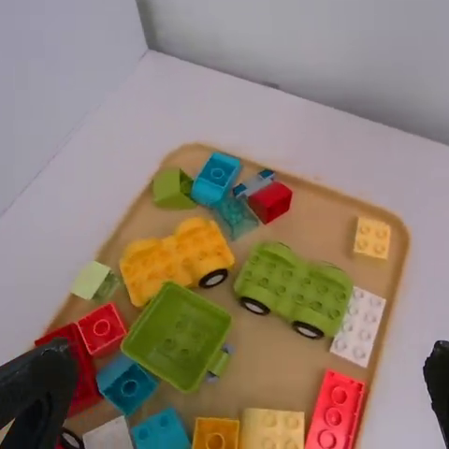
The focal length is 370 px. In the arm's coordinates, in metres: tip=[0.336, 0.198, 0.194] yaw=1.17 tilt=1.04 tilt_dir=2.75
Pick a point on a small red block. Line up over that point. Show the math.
Small red block: pixel (269, 200)
Going straight down, the gripper lands at: (251, 428)
Error right in the image ≈ 0.018 m
Error up in the image ≈ 0.192 m
Image right, in the arm's axes = (cos(yaw), sin(yaw)) = (cos(1.17), sin(1.17)) = (0.390, 0.921)
Image up, in the arm's axes = (-sin(yaw), cos(yaw)) = (-0.921, 0.390)
Move = error right × image right + error up × image up = 0.018 × (0.390, 0.921) + 0.192 × (-0.921, 0.390) = (-0.170, 0.091) m
New position = tip + move = (0.336, 0.198) + (-0.170, 0.091) = (0.166, 0.289) m
Distance to move = √((-0.170)² + 0.091²) = 0.193 m
Lined up to begin with (within 0.02 m)? 0.193 ≥ 0.02, so no
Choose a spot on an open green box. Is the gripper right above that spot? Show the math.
Open green box: pixel (176, 335)
Going straight down, the gripper lands at: (251, 428)
Error right in the image ≈ -0.062 m
Error up in the image ≈ 0.067 m
Image right, in the arm's axes = (cos(yaw), sin(yaw)) = (cos(1.17), sin(1.17)) = (0.390, 0.921)
Image up, in the arm's axes = (-sin(yaw), cos(yaw)) = (-0.921, 0.390)
Move = error right × image right + error up × image up = -0.062 × (0.390, 0.921) + 0.067 × (-0.921, 0.390) = (-0.086, -0.031) m
New position = tip + move = (0.336, 0.198) + (-0.086, -0.031) = (0.250, 0.167) m
Distance to move = √((-0.086)² + (-0.031)²) = 0.091 m
Lined up (within 0.02 m)? 0.091 ≥ 0.02, so no
